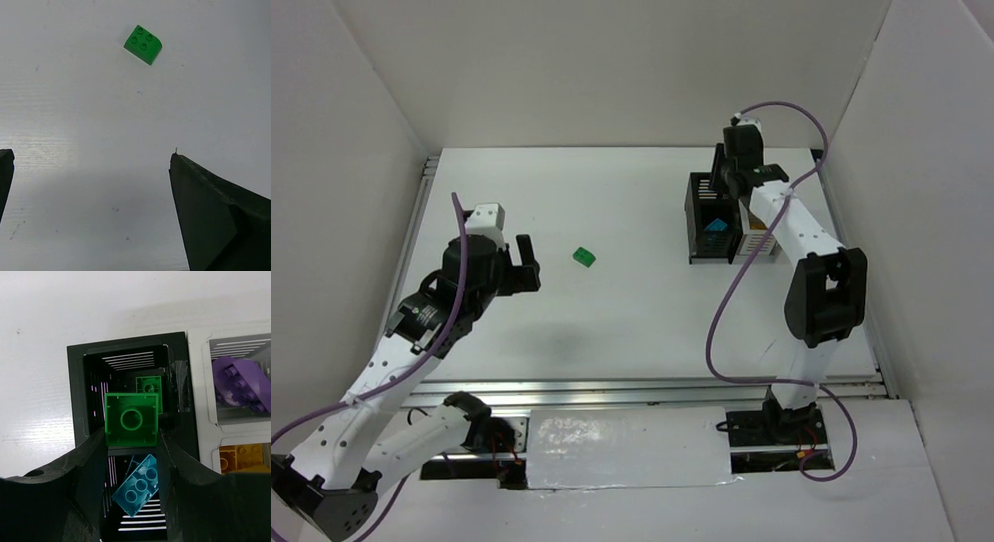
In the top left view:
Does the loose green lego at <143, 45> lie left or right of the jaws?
right

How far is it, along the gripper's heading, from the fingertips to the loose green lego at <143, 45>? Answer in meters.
0.253

